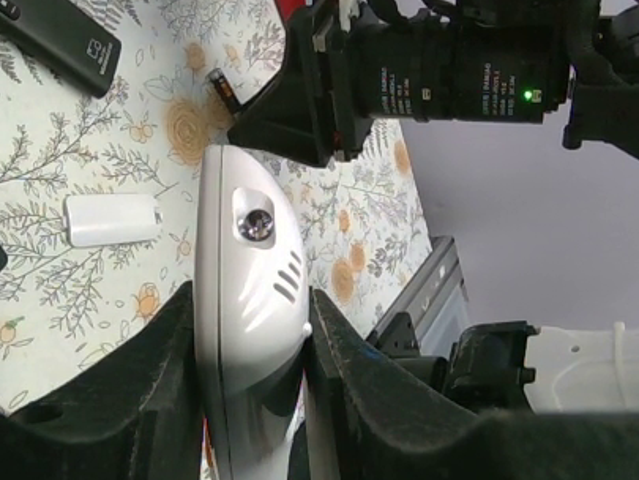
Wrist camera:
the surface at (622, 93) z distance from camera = 30.5cm.
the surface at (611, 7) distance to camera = 62.5cm.
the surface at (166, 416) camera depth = 8.0cm.
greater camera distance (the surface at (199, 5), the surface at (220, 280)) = The surface at (199, 5).
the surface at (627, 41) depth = 31.9cm.
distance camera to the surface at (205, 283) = 11.1cm.
